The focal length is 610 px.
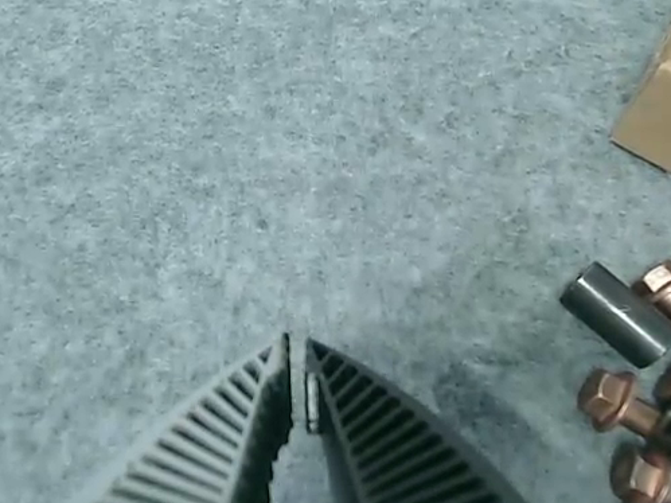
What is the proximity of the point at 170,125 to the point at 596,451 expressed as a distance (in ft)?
0.56

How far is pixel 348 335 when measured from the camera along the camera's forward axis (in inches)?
7.26

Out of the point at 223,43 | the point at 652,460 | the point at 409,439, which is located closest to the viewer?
the point at 409,439

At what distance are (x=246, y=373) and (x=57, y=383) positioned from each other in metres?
0.09

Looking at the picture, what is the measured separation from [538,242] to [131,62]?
154mm

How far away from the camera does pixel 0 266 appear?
187 mm

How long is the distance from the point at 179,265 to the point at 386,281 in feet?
0.21

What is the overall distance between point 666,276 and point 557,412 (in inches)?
2.08

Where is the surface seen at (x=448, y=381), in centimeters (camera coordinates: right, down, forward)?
(3.4, 3.9, 18.2)

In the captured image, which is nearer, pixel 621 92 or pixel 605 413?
pixel 605 413

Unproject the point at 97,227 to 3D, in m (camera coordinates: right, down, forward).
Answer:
(-0.074, -0.007, 0.193)

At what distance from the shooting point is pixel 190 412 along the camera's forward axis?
0.10 metres

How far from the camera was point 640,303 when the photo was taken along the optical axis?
17.8 centimetres

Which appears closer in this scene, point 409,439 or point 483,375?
point 409,439

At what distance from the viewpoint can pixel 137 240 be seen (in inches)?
7.58

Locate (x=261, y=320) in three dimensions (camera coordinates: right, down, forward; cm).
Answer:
(-2.2, 2.1, 18.4)

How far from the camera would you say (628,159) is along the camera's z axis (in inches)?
8.82

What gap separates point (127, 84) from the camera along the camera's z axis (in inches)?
8.46

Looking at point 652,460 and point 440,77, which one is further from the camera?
point 440,77

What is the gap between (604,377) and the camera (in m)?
0.17

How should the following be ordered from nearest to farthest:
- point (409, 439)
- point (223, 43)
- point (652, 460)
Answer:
point (409, 439), point (652, 460), point (223, 43)

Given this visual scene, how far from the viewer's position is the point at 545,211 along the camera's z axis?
0.21 meters

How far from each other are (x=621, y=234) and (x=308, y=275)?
110 millimetres
